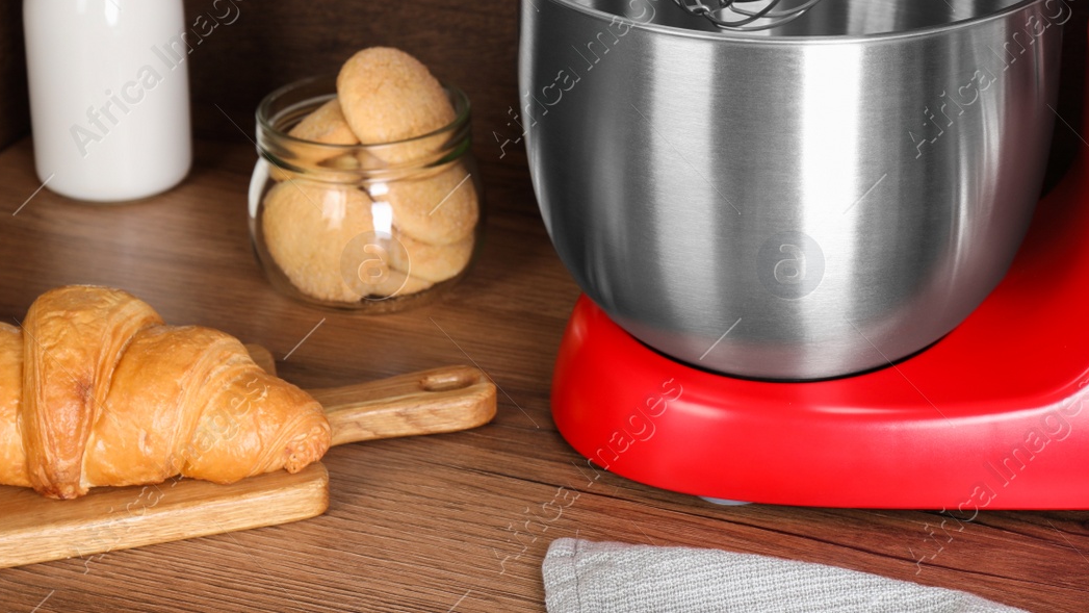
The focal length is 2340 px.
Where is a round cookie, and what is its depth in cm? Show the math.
Pixel: (316, 235)
Opposite edges: (303, 180), (331, 299)
Size in pixels = √((331 − 303)² + (299 − 180)²) = 122 px
Physical size ≈ 5.0 cm
Depth = focal length × physical size ÷ size in pixels = 2340 × 5.0 ÷ 122 = 95.9 cm
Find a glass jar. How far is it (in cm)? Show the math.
Pixel: (363, 207)
Opposite edges: (250, 180), (483, 235)
Size in pixels = √((483 − 250)² + (235 − 180)²) = 239 px
Physical size ≈ 9.9 cm
Depth = focal length × physical size ÷ size in pixels = 2340 × 9.9 ÷ 239 = 96.9 cm
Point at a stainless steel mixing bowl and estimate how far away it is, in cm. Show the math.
Pixel: (792, 130)
Opposite edges: (527, 146), (1052, 116)
Size in pixels = √((1052 − 527)² + (146 − 116)²) = 526 px
Physical size ≈ 18.1 cm
Depth = focal length × physical size ÷ size in pixels = 2340 × 18.1 ÷ 526 = 80.5 cm
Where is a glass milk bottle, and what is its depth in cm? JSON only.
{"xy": [103, 27], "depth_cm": 103.1}
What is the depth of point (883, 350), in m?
0.83
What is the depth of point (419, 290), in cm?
97.5
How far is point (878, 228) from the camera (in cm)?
79.5
